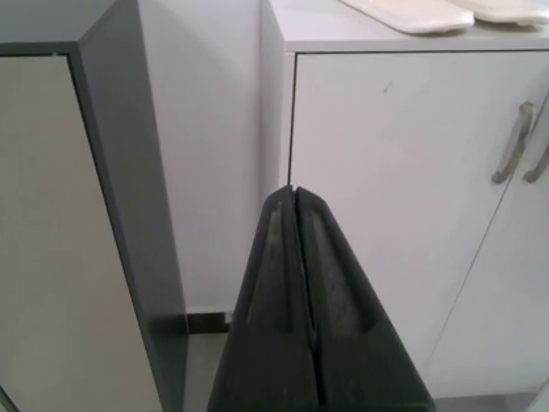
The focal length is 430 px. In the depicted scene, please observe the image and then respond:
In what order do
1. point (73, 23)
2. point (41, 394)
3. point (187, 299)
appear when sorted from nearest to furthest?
point (73, 23)
point (41, 394)
point (187, 299)

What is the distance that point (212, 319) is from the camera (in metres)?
0.904

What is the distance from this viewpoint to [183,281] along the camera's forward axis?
840mm

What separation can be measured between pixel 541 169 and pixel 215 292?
61.6cm

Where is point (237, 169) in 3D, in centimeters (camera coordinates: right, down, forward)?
(-6.1, -6.0, 70.7)

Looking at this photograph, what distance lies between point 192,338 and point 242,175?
40.8cm

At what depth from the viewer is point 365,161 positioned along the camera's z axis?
0.430 m

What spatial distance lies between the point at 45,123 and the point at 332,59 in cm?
25.0

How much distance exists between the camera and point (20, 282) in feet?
1.484

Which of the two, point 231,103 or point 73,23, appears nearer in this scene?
point 73,23

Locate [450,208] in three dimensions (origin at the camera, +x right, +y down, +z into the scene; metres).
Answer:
(0.192, 0.003, 0.476)

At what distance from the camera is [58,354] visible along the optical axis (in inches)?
21.07

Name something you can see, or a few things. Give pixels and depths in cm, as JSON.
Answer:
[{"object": "shut cabinet door", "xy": [418, 203], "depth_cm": 46.8}]

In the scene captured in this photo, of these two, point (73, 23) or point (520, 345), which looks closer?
point (73, 23)

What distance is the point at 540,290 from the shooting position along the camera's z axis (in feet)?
1.846

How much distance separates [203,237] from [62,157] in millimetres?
422

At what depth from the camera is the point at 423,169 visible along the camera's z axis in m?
0.444

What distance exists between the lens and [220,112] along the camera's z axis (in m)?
0.663
